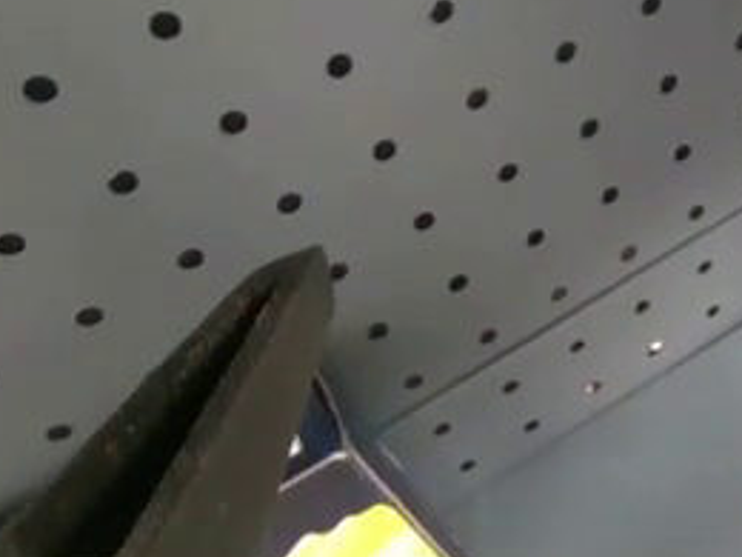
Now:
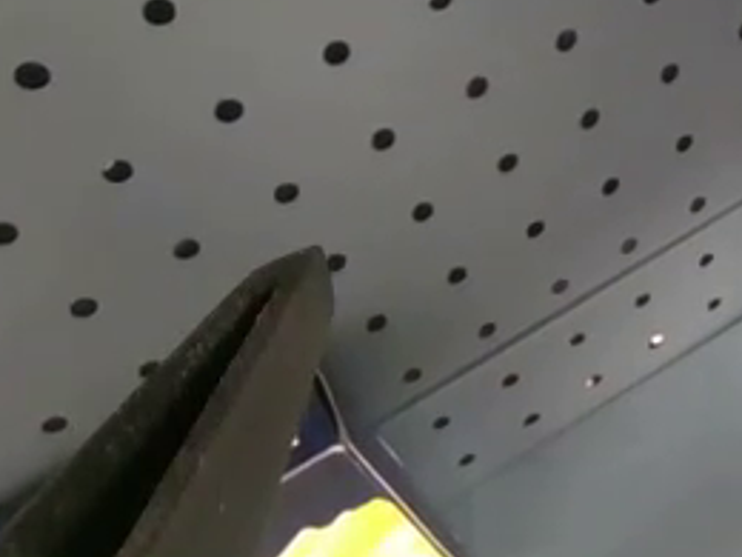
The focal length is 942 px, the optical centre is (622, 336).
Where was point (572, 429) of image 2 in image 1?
[572, 435]
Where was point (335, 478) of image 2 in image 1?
[337, 484]
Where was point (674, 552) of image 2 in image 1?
out of view
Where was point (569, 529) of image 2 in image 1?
[569, 535]
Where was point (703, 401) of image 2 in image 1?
[702, 407]
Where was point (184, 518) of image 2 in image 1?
on the gripper
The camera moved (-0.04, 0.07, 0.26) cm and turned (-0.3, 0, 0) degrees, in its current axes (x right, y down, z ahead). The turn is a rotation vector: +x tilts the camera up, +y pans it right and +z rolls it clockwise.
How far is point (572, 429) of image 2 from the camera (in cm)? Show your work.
In image 1: (572, 435)
Lens distortion: small
Without the rotation = (572, 435) rotated by (0.3, 0, 0) degrees = (572, 430)
Disparity in y = 430 − 429 = 1 px, too small to triangulate
Estimated depth ≈ 32.4 cm
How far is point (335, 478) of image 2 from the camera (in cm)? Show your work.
In image 1: (337, 484)
Lens distortion: small
Without the rotation = (337, 484) rotated by (0.3, 0, 0) degrees = (337, 479)
Disparity in x = 337 − 335 = 2 px, too small to triangulate
Estimated depth ≈ 21.5 cm
